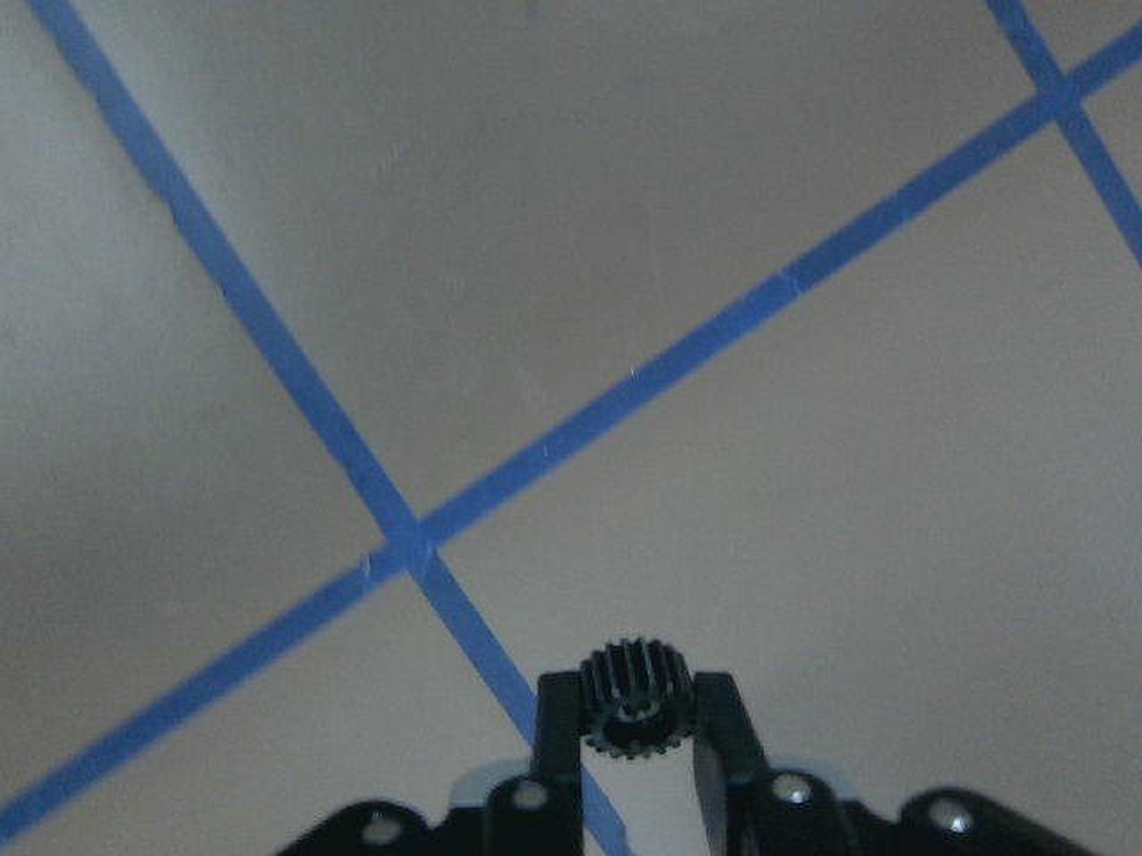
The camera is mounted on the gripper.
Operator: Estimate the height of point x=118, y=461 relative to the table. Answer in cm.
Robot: 0.0 centimeters
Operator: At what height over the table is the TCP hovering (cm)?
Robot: 9.0 centimeters
